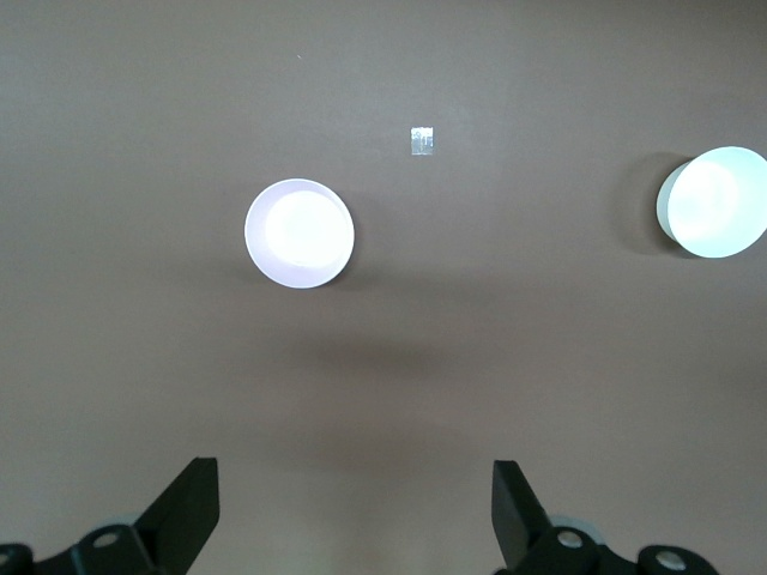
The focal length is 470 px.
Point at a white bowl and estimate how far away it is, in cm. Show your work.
Position in the image: (713, 201)
Opposite edges: (711, 150), (711, 258)
Apparent size = 258 - 150 = 108 px
Real size: about 11.7 cm
Distance = focal length * real size / apparent size = 470 * 11.7 / 108 = 50.9 cm
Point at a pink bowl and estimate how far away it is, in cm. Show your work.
Position in the image: (301, 234)
Opposite edges: (300, 179), (300, 288)
Apparent size = 288 - 179 = 109 px
Real size: about 12.2 cm
Distance = focal length * real size / apparent size = 470 * 12.2 / 109 = 52.6 cm
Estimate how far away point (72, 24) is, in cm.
50.1
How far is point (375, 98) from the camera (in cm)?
51.8
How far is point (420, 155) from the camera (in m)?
0.532
